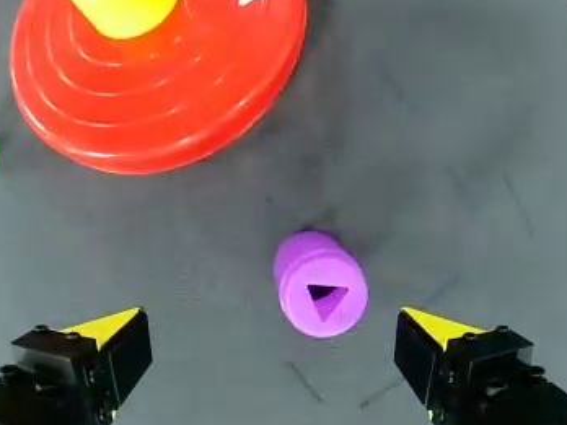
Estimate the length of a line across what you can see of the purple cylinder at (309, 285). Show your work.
Physical size ≈ 2.9 cm
Opposite edges: (279, 291), (362, 275)
Size in pixels = √((362 - 279)² + (291 - 275)²) = 85 px
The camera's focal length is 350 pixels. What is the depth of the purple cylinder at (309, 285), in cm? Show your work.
Distance = focal length × physical size / size in pixels = 350 × 2.9 / 85 = 11.9 cm
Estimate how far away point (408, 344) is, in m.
0.093
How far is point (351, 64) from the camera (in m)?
0.166
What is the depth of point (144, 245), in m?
0.162
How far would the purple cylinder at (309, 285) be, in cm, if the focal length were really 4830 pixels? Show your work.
Distance = focal length × physical size / size in pixels = 4830 × 2.9 / 85 = 164.8 cm
